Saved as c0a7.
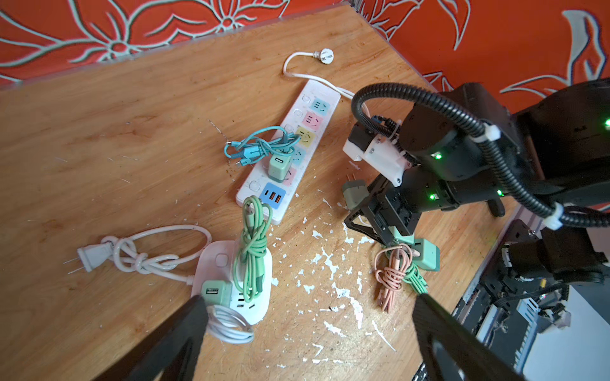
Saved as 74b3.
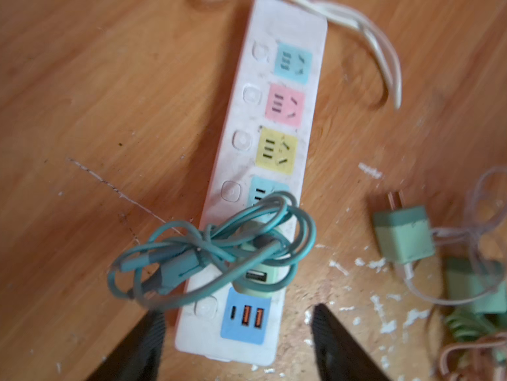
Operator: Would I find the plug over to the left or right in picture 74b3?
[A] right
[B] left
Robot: A
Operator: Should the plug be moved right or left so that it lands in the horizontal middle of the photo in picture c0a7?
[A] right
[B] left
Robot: A
